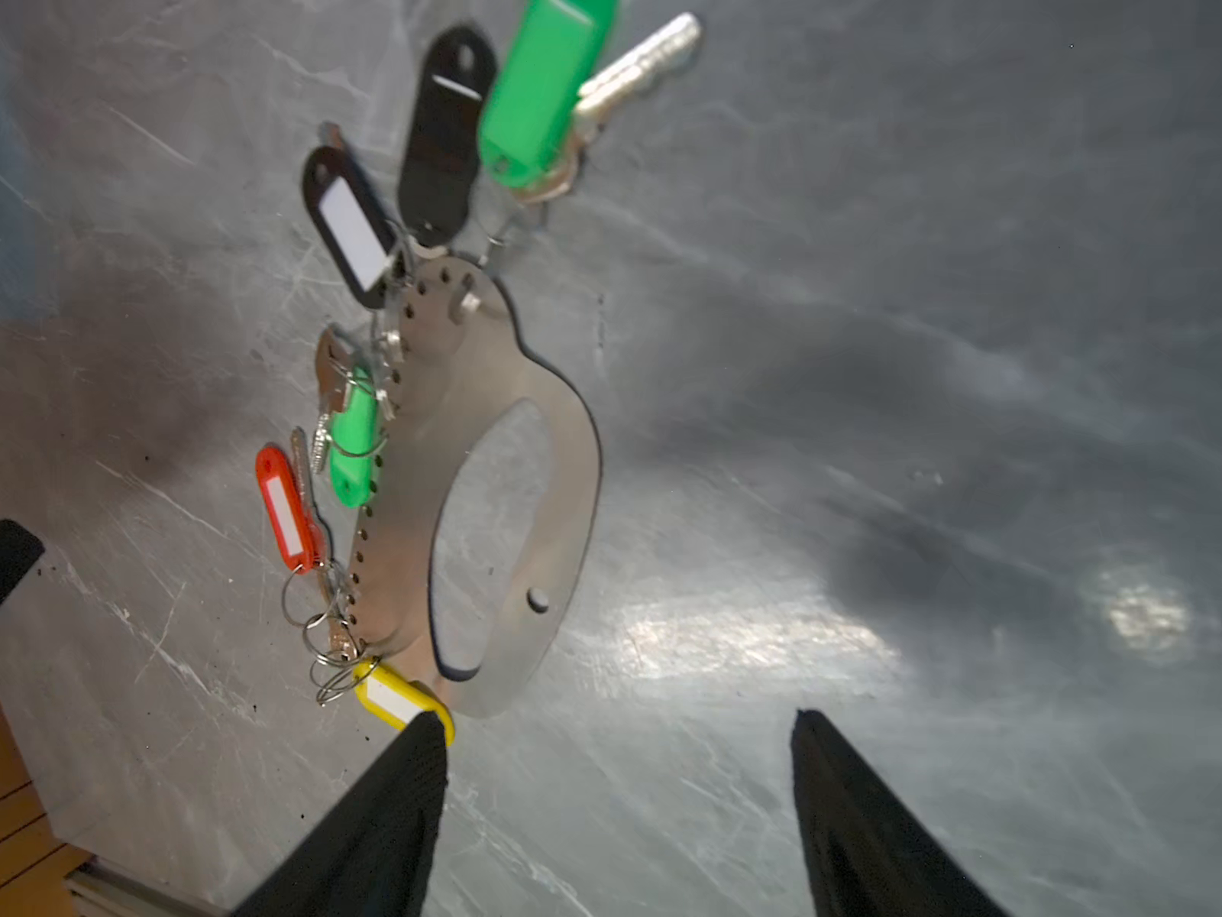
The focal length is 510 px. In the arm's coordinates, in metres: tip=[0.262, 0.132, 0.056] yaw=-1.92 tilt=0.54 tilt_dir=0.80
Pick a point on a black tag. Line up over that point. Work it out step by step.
Black tag: pixel (458, 74)
Where the gripper would land: (696, 608)
Offset right in the picture ≈ -0.067 m
Offset up in the picture ≈ 0.125 m
Picture right, in the arm's axes = (cos(yaw), sin(yaw)) = (cos(-1.92), sin(-1.92)) = (-0.342, -0.940)
Picture up, in the arm's axes = (-sin(yaw), cos(yaw)) = (0.940, -0.342)
Move = offset right · picture right + offset up · picture up = -0.067 · (-0.342, -0.940) + 0.125 · (0.940, -0.342) = (0.140, 0.020) m
New position = tip + move = (0.262, 0.132) + (0.140, 0.020) = (0.402, 0.152) m
Length of the move = √(0.140² + 0.020²) = 0.141 m
Lined up before moving (within 0.02 m)? 0.141 ≥ 0.02, so no
